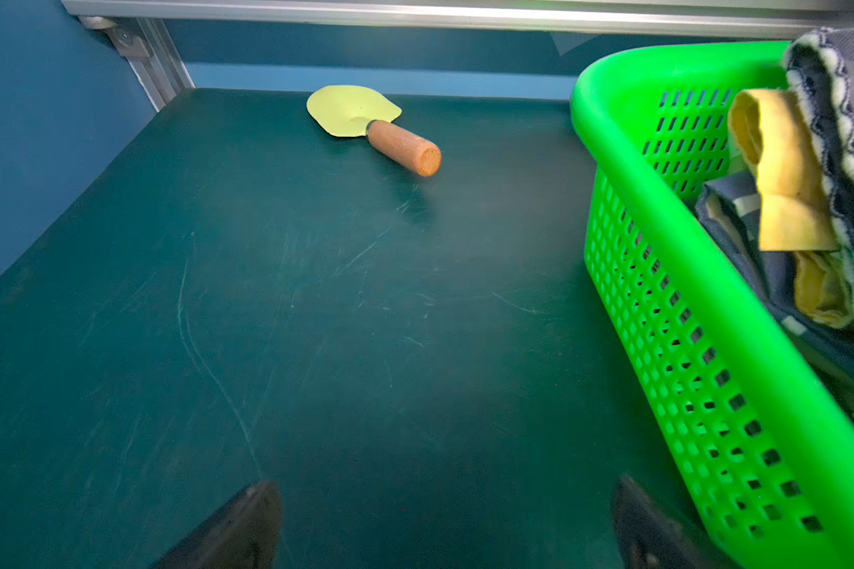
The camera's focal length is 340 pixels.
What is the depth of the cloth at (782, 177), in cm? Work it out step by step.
Actual size ~ 7.4 cm
Endpoints: (759, 89), (801, 250)
Size in pixels = sqrt((801 - 759)**2 + (250 - 89)**2) = 166 px
Depth = focal length * actual size / size in pixels = 340 * 7.4 / 166 = 15.2 cm
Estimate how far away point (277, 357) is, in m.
0.181
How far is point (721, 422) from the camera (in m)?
0.121
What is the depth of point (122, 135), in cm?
31.7
